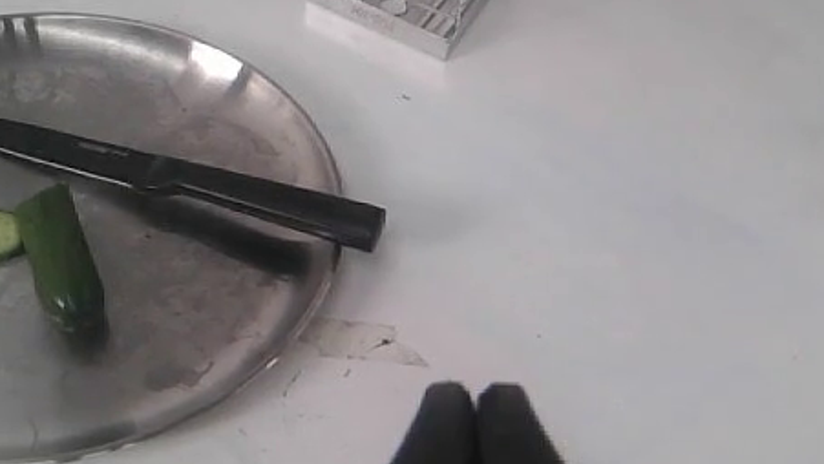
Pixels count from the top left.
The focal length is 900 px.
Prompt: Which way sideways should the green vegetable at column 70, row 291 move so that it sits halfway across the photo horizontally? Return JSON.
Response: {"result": "right"}

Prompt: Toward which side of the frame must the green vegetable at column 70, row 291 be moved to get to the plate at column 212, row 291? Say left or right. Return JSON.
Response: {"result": "right"}

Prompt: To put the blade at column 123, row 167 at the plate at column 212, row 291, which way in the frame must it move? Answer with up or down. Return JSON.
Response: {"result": "down"}

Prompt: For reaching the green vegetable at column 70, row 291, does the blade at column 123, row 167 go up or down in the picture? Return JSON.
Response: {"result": "down"}

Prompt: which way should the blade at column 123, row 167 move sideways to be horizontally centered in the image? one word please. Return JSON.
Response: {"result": "right"}

